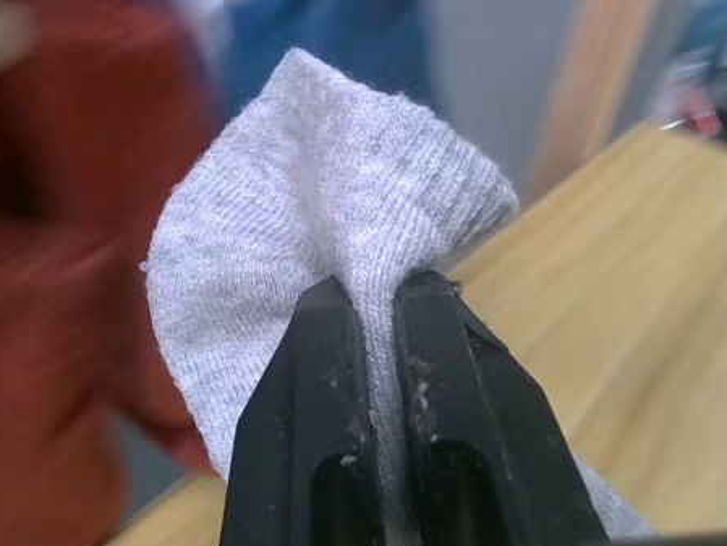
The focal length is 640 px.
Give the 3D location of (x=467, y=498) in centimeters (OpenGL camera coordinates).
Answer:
(1.0, -2.2, -6.3)

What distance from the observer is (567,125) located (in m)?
0.528

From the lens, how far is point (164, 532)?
22.2 cm

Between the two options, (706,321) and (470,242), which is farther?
(706,321)

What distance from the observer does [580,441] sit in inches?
11.84

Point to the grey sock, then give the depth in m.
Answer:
(310, 209), 0.106 m

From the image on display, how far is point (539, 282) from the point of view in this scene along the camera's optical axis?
1.263 ft

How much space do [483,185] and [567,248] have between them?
332 mm

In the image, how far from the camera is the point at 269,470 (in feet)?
0.216

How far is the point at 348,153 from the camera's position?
100 mm

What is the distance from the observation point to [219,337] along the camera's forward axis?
114mm

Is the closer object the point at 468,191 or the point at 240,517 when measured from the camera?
the point at 240,517

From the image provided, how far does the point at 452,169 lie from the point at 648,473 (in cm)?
24.7

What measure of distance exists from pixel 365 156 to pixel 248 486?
0.171 ft

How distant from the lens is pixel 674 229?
1.444 ft

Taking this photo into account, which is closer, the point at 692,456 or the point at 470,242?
the point at 470,242

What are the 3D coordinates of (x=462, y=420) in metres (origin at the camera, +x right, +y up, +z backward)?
(0.010, -0.015, -0.066)
